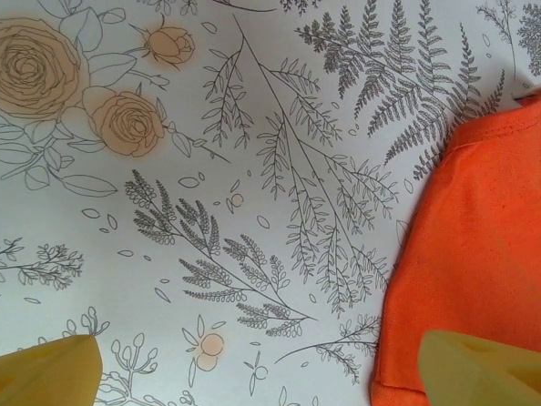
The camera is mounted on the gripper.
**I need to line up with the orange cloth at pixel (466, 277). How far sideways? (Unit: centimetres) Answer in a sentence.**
The off-center distance of the orange cloth at pixel (466, 277) from the gripper centerline is 13 cm to the right.

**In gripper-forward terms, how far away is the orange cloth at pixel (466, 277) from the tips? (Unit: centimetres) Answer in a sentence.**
The approach-axis offset between the TCP and the orange cloth at pixel (466, 277) is 11 cm.

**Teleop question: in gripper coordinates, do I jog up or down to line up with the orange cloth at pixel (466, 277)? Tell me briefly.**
It's down.

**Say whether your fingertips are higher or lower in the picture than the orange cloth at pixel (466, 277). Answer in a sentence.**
The fingertips are lower in the picture.

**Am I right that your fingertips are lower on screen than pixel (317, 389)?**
No.

